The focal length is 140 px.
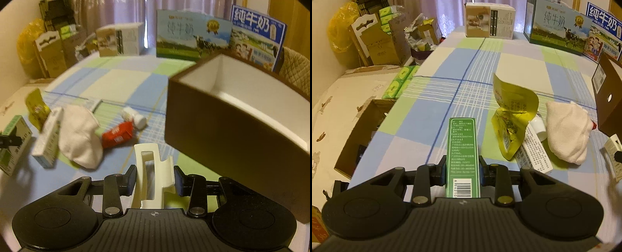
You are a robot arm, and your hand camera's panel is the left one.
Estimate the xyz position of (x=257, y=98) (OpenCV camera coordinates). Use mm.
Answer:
(266, -93, 301)

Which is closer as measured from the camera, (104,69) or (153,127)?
(153,127)

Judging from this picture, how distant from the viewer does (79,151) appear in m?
0.192

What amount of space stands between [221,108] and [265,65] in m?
0.479

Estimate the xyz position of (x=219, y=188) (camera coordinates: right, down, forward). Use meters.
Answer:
(0.041, 0.034, 0.080)

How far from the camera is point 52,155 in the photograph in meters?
0.211

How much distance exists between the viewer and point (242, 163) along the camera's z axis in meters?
0.162

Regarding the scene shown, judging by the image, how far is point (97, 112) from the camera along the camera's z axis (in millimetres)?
305

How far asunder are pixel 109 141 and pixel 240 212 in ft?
0.692

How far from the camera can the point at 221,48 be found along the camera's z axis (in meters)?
0.433

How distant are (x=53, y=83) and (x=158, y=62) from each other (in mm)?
404

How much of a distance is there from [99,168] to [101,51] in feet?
1.745

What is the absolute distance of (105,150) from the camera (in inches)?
9.35

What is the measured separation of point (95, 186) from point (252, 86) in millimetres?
386

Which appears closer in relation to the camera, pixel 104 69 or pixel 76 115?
pixel 76 115

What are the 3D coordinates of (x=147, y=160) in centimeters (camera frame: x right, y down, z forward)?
(-0.8, 2.8, 16.0)

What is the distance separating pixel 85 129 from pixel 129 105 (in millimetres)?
144

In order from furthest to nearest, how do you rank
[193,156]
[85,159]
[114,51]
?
[114,51], [193,156], [85,159]

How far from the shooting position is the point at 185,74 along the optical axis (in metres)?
0.190

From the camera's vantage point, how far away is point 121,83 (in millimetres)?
386

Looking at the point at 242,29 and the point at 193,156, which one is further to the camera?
the point at 242,29

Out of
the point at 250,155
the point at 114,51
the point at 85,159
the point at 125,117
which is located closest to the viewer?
the point at 250,155

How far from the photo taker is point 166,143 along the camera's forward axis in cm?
25.0
